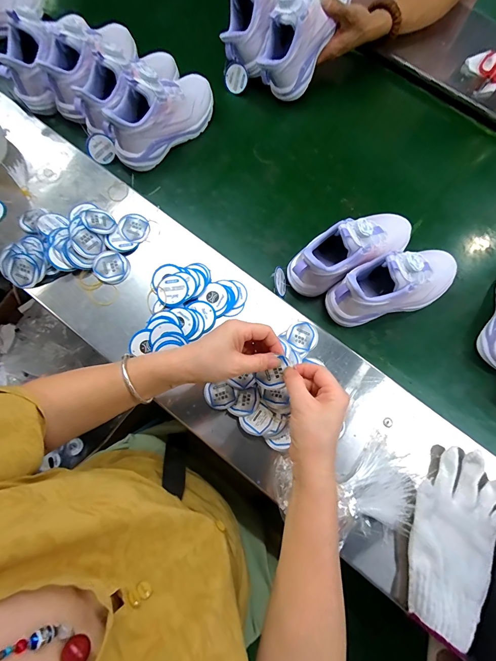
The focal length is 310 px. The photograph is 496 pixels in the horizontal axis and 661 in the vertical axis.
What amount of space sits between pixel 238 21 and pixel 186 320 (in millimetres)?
542

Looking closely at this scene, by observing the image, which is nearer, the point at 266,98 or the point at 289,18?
the point at 289,18

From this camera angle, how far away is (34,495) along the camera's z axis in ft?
0.78

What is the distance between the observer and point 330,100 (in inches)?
24.70

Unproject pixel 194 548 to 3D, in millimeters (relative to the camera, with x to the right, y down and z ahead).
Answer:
(-53, 215, 307)

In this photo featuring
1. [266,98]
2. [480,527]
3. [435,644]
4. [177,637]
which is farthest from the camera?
[435,644]

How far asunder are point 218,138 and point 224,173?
3.08 inches

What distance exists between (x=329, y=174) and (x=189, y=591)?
63.7 cm

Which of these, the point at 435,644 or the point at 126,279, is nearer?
the point at 126,279

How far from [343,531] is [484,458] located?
224 millimetres

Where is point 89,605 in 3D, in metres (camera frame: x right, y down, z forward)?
(-0.114, 0.199, 0.225)

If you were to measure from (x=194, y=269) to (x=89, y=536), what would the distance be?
1.174ft

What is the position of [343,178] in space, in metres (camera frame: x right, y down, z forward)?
(0.177, -0.281, 0.575)

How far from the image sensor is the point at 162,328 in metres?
0.45

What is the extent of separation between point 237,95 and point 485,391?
2.283 feet

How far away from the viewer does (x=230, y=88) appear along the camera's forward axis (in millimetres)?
602

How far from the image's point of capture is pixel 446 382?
49.3 centimetres

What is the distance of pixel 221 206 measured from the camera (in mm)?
556

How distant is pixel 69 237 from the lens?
0.47 meters

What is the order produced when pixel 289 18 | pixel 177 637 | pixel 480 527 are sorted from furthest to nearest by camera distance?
pixel 289 18 → pixel 480 527 → pixel 177 637

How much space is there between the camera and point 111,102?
1.633 ft

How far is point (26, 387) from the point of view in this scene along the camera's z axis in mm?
342

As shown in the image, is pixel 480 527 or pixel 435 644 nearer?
pixel 480 527
